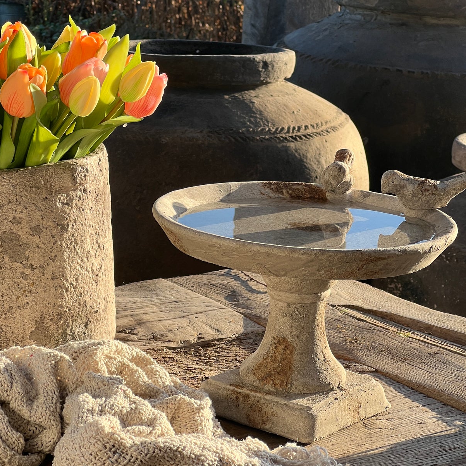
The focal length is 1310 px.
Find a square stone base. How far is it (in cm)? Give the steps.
Position in the image: (296, 408)
Opposite edges: (213, 403), (389, 406)
Size in the image = sqrt((389 - 213)^2 + (406 - 403)^2) = 176 px
Physical size ≈ 18.0 cm
Depth = focal length * physical size / size in the image = 1310 * 18.0 / 176 = 134.0 cm
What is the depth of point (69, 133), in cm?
136.2
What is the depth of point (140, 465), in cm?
119.7
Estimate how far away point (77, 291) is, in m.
1.36
